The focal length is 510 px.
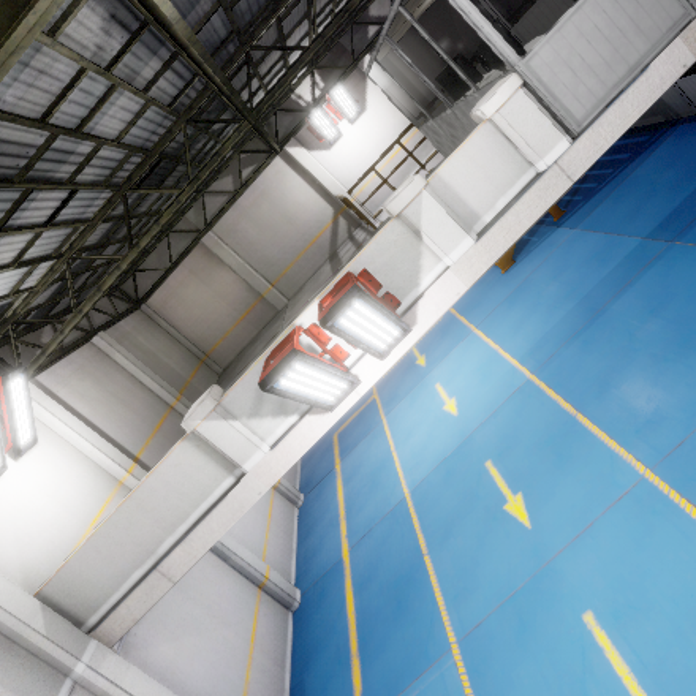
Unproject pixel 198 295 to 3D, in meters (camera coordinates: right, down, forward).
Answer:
(-5.52, -2.03, 18.39)

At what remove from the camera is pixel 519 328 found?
13200 millimetres

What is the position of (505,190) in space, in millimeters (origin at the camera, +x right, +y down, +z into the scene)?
(2073, -2106, 6557)

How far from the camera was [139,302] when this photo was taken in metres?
18.3

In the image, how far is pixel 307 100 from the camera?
16.6 m

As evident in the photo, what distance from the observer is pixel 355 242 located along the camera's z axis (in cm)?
1578

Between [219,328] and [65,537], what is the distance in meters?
10.5

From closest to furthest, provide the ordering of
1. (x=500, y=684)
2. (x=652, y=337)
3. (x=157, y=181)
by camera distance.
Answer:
(x=500, y=684) → (x=652, y=337) → (x=157, y=181)

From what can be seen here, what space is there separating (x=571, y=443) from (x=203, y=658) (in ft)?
24.9

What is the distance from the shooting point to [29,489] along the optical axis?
30.5ft

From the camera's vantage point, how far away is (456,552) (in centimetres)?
958

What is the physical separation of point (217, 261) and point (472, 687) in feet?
47.9

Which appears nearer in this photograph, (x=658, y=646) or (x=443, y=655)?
(x=658, y=646)

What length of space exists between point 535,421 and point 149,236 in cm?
871

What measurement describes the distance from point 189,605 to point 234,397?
5.49 m

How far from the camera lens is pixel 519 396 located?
36.9ft

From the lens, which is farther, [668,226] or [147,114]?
[668,226]

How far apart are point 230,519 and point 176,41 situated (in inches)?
244

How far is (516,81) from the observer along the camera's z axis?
6.01m

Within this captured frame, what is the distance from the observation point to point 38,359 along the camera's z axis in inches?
432

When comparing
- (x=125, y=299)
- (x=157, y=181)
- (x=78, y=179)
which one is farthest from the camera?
(x=125, y=299)

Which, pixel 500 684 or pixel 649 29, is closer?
pixel 649 29

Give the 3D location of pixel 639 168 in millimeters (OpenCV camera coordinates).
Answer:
(8198, -5110, 13987)
